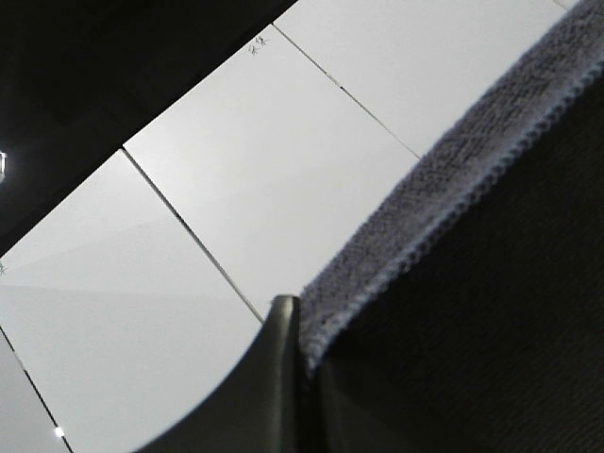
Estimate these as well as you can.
Of the surface at column 228, row 172 and the surface at column 120, row 64, the one farther from the camera is the surface at column 120, row 64.
The distance from the camera to the surface at column 147, row 211 is 853 mm.
Looking at the surface at column 363, row 35 and the surface at column 84, row 418, the one further back is the surface at column 363, row 35.
The Euclidean distance from the surface at column 120, row 64 to the surface at column 363, row 35 measures 2001 mm.
The depth of the surface at column 260, row 191 is 836 mm.
Along the camera's viewing axis, the surface at column 235, row 147 is 873 mm out.
